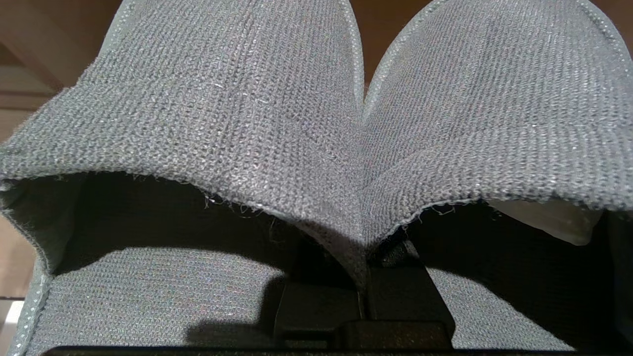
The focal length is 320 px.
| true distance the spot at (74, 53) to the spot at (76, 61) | 1.7 centimeters |
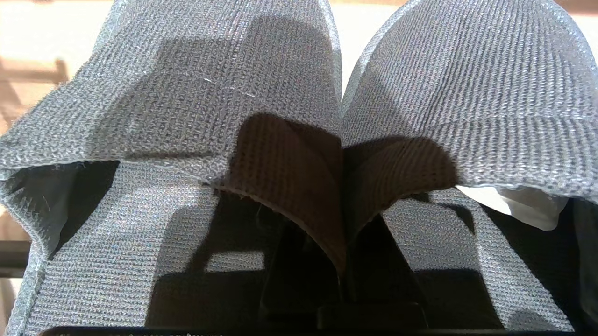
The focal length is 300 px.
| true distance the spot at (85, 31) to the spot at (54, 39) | 5.1 centimeters |
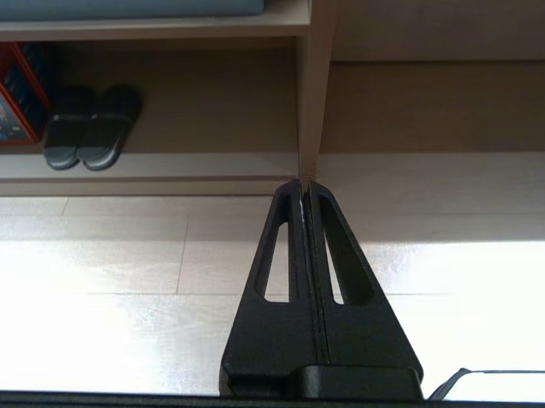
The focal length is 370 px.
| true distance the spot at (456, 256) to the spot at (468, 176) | 23.8 centimeters |
